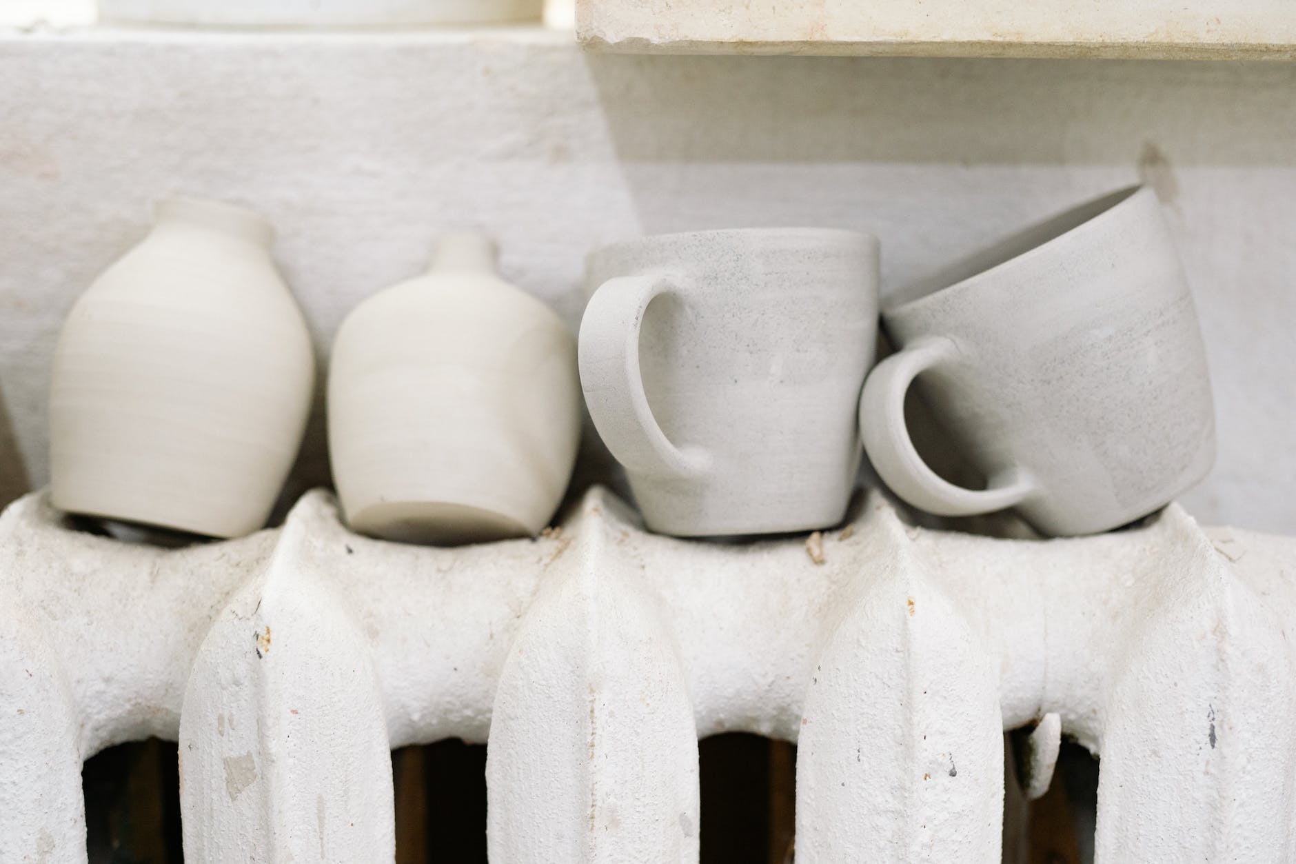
Lengthwise, the mug rim seen at column 736, row 231 comes in at around 3.5 inches.
The width across the narrow-necked clay vase seen at column 182, row 378 works out to 3.2 inches.
The real-world length of the mug base seen at column 743, row 525 comes to approximately 2.5 inches.
